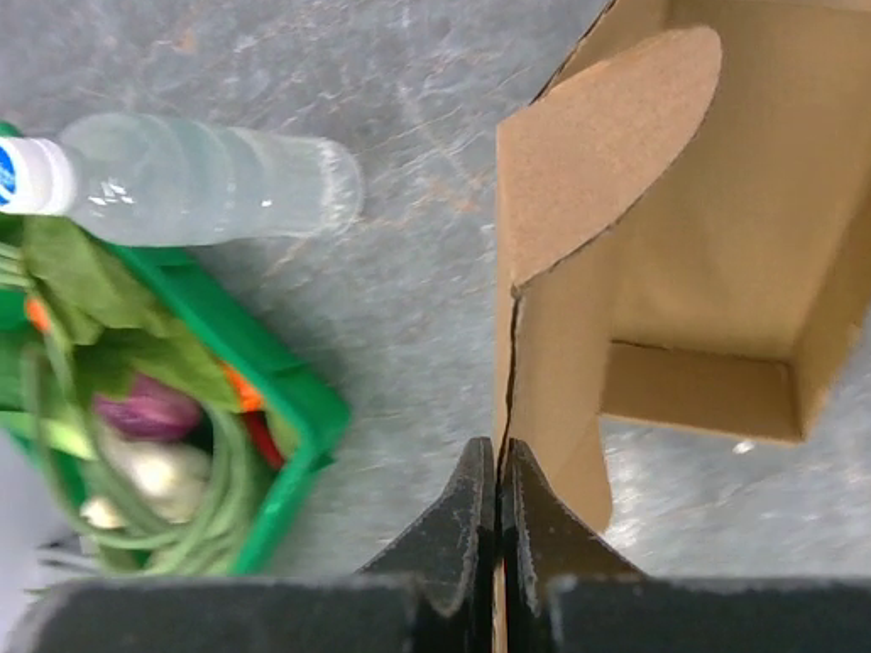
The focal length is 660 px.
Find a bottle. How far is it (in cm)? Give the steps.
Location: (144, 180)
Edges: (167, 119), (167, 244)
Apparent size = 244 − 119 = 125 px
Actual size ≈ 5.8 cm
Depth = focal length × actual size ÷ apparent size = 660 × 5.8 ÷ 125 = 30.6 cm
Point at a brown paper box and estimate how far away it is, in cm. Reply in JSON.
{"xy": [719, 178], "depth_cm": 24.9}
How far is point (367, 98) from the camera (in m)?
0.42
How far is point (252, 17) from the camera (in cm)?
44.6
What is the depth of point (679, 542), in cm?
39.2
